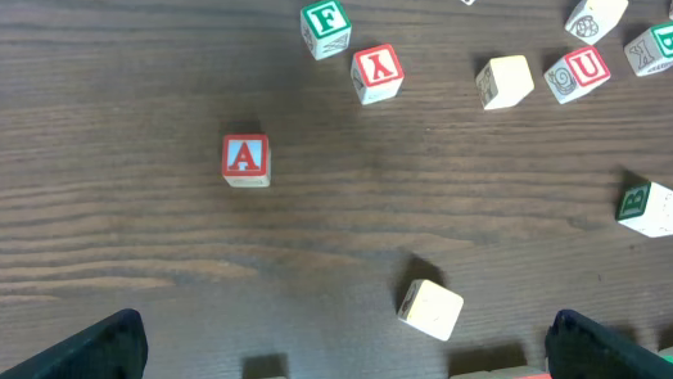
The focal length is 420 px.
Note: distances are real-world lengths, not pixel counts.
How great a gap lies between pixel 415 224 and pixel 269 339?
0.13 m

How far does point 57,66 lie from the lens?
324 millimetres

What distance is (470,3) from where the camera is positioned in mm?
363

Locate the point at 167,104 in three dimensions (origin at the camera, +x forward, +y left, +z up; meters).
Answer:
(0.323, 0.131, 0.066)

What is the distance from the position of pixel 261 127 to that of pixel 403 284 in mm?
160

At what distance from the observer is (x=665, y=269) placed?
0.32 meters

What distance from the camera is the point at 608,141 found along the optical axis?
0.34 metres

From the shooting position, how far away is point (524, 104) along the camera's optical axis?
0.34m

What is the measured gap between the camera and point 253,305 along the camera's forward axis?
0.29m

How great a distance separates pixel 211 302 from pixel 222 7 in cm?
23.7

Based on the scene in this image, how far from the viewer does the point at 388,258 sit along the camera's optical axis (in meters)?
0.31

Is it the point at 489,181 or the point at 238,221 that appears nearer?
the point at 238,221

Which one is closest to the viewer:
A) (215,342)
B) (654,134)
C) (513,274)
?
(215,342)

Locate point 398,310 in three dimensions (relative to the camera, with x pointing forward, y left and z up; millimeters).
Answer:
(299, -45, -87)

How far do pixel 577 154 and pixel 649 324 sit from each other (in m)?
0.14

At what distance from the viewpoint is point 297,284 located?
299 mm

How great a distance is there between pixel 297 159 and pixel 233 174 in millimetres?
56

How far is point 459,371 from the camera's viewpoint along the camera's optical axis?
11.52 inches

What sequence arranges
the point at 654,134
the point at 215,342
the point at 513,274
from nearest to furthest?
the point at 215,342
the point at 513,274
the point at 654,134

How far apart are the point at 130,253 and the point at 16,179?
101 millimetres

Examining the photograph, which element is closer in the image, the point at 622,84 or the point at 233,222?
the point at 233,222

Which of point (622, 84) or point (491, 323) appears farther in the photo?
point (622, 84)

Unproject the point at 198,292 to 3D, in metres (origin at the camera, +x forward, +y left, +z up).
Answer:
(0.293, 0.096, -0.072)
